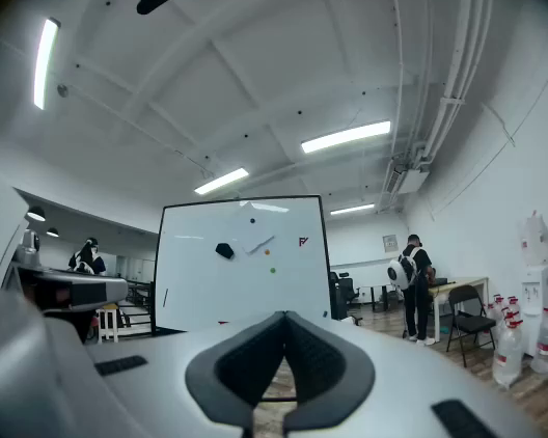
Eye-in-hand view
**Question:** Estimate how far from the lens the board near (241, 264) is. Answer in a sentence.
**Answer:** The camera is 96 cm from the board near (241, 264).

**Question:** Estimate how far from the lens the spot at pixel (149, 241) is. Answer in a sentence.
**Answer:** The camera is 448 cm from the spot at pixel (149, 241).

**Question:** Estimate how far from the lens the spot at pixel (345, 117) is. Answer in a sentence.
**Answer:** The camera is 244 cm from the spot at pixel (345, 117).

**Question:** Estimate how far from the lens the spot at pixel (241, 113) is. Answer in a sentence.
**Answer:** The camera is 249 cm from the spot at pixel (241, 113).

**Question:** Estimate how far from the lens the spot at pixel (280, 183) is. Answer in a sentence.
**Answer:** The camera is 411 cm from the spot at pixel (280, 183).

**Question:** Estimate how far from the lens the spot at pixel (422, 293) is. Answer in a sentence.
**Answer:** The camera is 147 cm from the spot at pixel (422, 293).

